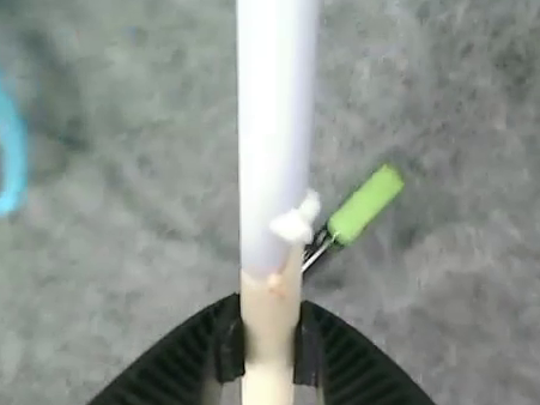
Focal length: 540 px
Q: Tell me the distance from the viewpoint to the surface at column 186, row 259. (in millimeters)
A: ~191 millimetres
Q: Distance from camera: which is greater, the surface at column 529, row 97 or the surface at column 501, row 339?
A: The surface at column 501, row 339
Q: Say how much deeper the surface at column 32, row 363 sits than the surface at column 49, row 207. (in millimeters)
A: ~34 millimetres
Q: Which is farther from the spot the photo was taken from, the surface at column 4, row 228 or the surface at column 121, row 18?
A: The surface at column 4, row 228
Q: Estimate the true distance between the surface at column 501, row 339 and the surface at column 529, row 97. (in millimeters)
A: ~89 millimetres
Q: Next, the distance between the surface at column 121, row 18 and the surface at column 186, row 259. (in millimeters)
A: ~79 millimetres
